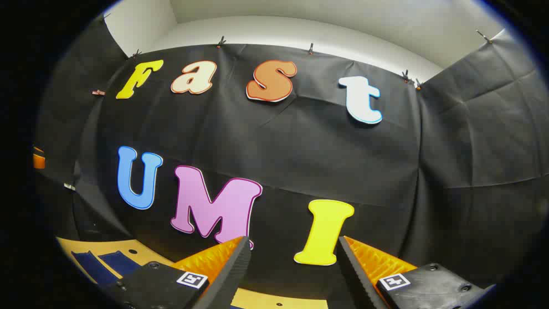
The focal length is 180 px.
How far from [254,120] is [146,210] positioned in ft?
2.305

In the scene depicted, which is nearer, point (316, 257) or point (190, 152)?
point (316, 257)

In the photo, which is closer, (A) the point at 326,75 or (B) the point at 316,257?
(B) the point at 316,257

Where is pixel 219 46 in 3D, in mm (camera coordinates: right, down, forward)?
(-349, -728, 843)

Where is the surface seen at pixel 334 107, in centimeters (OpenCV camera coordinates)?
(23.7, -21.7, 66.3)

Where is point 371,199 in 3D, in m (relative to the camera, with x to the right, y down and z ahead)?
(0.348, 0.186, 0.554)

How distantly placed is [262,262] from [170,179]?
1.815 ft

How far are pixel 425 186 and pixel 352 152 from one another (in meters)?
0.362

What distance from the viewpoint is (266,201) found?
60.8 cm

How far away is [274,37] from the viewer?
3.077ft

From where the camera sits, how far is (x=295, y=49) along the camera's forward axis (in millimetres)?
819

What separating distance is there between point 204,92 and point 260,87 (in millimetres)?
274

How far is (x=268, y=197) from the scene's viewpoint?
61.1 centimetres

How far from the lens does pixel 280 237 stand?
56.6 centimetres

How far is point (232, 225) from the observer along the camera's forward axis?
0.600 metres

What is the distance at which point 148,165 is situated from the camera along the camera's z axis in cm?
66.3

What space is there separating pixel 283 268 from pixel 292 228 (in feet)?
0.644

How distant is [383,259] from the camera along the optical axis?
0.077 metres

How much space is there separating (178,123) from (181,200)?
1.260 ft

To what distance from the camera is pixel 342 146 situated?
622 mm
